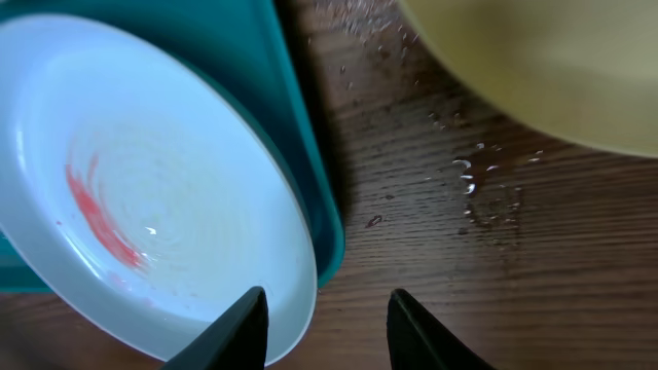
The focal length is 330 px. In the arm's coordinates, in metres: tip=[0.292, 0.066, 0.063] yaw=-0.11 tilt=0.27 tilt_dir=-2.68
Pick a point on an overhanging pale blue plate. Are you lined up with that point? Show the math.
Overhanging pale blue plate: pixel (135, 176)
Where the gripper would land: (361, 179)
Gap right in the picture ≈ -0.115 m
Gap up in the picture ≈ -0.009 m
Picture right, in the arm's axes = (cos(yaw), sin(yaw)) = (cos(-0.11), sin(-0.11)) = (0.994, -0.110)
Picture up, in the arm's axes = (-sin(yaw), cos(yaw)) = (0.110, 0.994)
Move = gap right × picture right + gap up × picture up = -0.115 × (0.994, -0.110) + (-0.009) × (0.110, 0.994) = (-0.115, 0.004) m
New position = tip + move = (0.292, 0.066) + (-0.115, 0.004) = (0.177, 0.070) m
Distance to move = √((-0.115)² + 0.004²) = 0.115 m
Lined up (within 0.02 m)? 0.115 ≥ 0.02, so no
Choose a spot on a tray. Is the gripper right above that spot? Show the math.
Tray: pixel (306, 154)
Where the gripper would land: (361, 179)
Gap right in the picture ≈ -0.023 m
Gap up in the picture ≈ 0.014 m
Picture right, in the arm's axes = (cos(yaw), sin(yaw)) = (cos(-0.11), sin(-0.11)) = (0.994, -0.110)
Picture up, in the arm's axes = (-sin(yaw), cos(yaw)) = (0.110, 0.994)
Move = gap right × picture right + gap up × picture up = -0.023 × (0.994, -0.110) + 0.014 × (0.110, 0.994) = (-0.021, 0.016) m
New position = tip + move = (0.292, 0.066) + (-0.021, 0.016) = (0.271, 0.082) m
Distance to move = √((-0.021)² + 0.016²) = 0.026 m
Lined up (within 0.02 m)? 0.026 ≥ 0.02, so no
